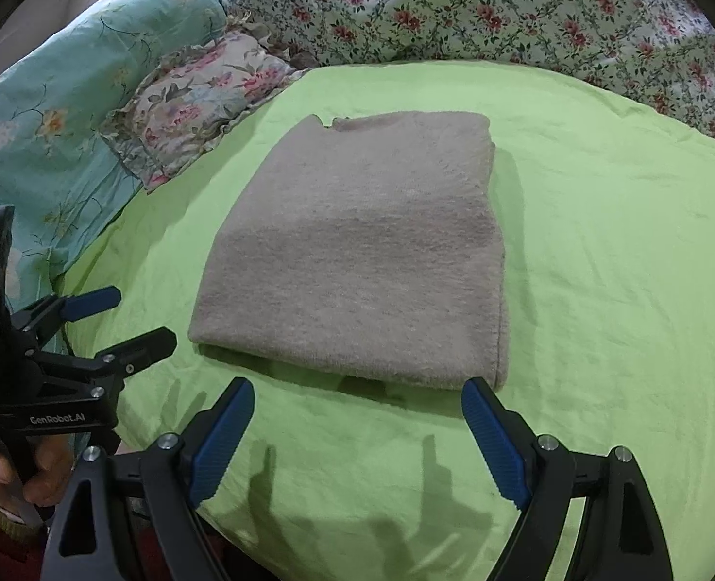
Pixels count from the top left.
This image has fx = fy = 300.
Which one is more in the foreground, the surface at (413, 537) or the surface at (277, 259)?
the surface at (413, 537)
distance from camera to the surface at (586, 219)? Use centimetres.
20 centimeters
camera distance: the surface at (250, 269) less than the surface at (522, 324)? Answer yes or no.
no
